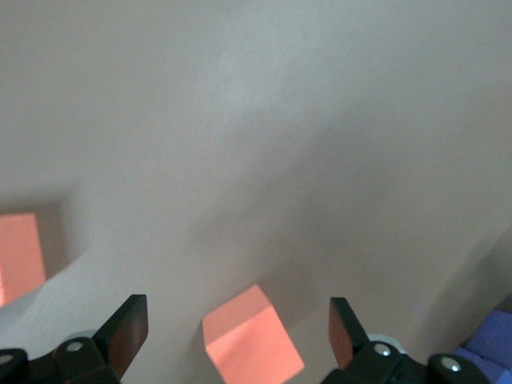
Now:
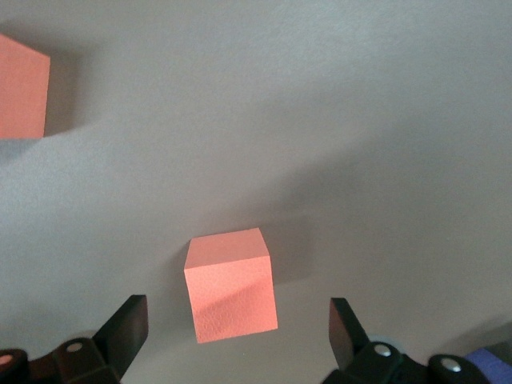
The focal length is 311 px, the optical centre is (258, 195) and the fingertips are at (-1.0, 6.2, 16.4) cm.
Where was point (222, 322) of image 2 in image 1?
[253, 380]
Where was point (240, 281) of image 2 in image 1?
[255, 338]
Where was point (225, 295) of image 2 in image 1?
[247, 356]
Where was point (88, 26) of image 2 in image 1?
[58, 178]
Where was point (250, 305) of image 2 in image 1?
[272, 356]
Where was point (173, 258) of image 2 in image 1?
[193, 341]
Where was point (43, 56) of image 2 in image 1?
[29, 215]
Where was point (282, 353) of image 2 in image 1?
out of view
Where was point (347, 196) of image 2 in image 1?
[319, 227]
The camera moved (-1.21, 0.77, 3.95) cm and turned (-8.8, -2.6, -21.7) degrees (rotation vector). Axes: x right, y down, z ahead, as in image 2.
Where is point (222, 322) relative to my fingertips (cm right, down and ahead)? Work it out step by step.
Match in image 1: (253, 380)
Lens distortion: small, but the parallax is too slight for a reliable depth
Estimated depth ≈ 22.0 cm
Right of the camera = (x - centre x) · depth / focal length = (222 - 258) · 22.0 / 311 = -2.5 cm
Down from the camera = (y - centre y) · depth / focal length = (322 - 195) · 22.0 / 311 = 9.0 cm
Offset = (right, down, depth) - fingertips = (-2.5, 9.0, 22.0) - (-1.0, 6.2, 16.4) = (-1.5, 2.8, 5.6) cm
Is that point where the fingertips would close? no
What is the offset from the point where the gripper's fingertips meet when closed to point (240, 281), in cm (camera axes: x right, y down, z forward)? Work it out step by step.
Match in image 1: (255, 338)
Lens distortion: small
Corrected for the turn = (255, 338) rotated by (8.8, 2.6, 21.7) degrees = (228, 276)
Disparity in x = 228 - 240 = -12 px
Pixels from centre = 228 - 258 = -30 px
Depth = (focal length · move right - pixels from centre · move ahead) / disparity = (311 · (-1.21) - (-30) · 3.95) / (-12) = (-376.31 - (-118.5)) / (-12) = -257.81 / (-12) = 21.5 cm
Right of the camera = (x - centre x) · depth / focal length = (240 - 258) · 21.5 / 311 = -1.2 cm
Down from the camera = (y - centre y) · depth / focal length = (281 - 195) · 21.5 / 311 = 5.9 cm
Offset = (right, down, depth) - fingertips = (-1.2, 5.9, 21.5) - (-1.0, 6.2, 16.4) = (-0.2, -0.3, 5.1) cm
Is that point where the fingertips would close? no
